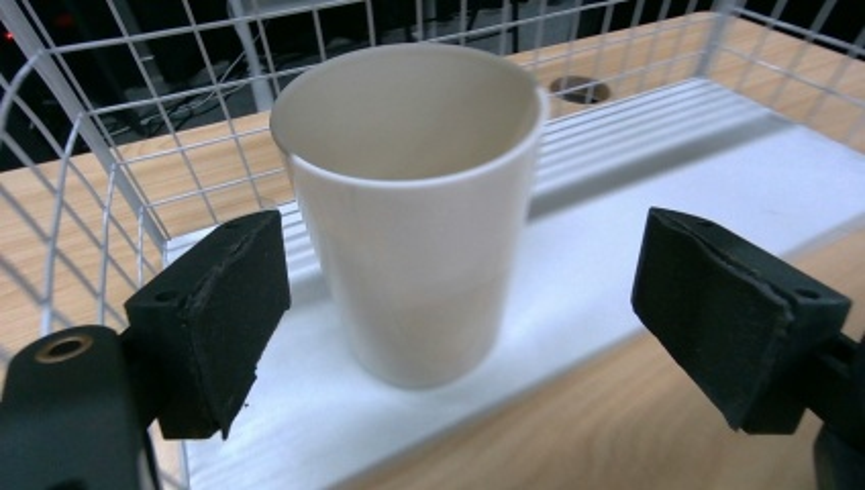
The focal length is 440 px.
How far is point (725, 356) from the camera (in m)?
0.08
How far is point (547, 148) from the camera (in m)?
0.28
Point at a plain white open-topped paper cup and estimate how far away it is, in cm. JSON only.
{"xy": [413, 209], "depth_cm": 10.1}
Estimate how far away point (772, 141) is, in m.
0.28
